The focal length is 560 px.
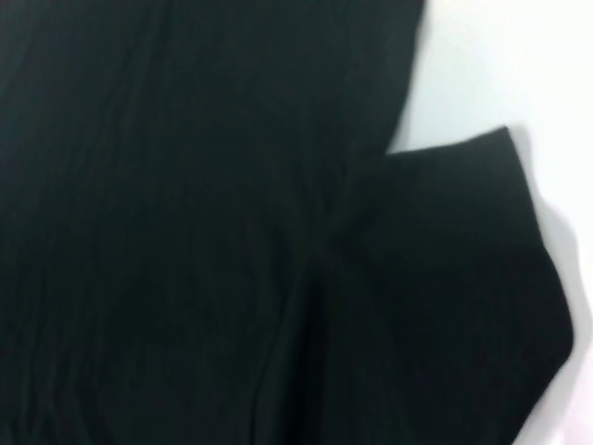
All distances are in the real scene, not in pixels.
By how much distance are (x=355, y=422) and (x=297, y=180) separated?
0.448 feet

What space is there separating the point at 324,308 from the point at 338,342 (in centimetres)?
1.9

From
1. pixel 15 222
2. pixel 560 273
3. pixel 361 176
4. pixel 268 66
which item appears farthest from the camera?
pixel 15 222

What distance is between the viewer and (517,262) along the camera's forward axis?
0.849 ft

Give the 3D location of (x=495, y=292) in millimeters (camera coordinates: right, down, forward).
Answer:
(89, 31, 259)

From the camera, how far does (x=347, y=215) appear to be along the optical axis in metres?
0.305

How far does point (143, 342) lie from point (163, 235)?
70mm

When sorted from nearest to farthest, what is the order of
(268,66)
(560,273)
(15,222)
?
(560,273) → (268,66) → (15,222)

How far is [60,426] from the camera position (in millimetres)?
368

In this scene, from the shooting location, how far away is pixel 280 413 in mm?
287

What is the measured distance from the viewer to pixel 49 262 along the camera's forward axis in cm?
42.0

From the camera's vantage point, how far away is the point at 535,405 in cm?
23.7

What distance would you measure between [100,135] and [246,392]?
249 mm

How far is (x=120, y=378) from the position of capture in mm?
351

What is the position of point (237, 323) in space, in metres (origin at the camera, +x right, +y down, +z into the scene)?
(-0.036, 0.056, 0.318)

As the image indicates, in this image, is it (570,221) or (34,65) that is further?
(34,65)

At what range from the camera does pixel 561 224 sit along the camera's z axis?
0.832ft

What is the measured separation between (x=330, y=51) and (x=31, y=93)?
317 millimetres

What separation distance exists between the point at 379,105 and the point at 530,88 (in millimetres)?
80

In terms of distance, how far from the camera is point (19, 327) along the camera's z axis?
0.415 metres

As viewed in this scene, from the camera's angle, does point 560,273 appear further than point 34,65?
No

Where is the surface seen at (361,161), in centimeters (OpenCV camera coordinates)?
(3.4, -3.5, 31.5)

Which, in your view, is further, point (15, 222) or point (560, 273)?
point (15, 222)
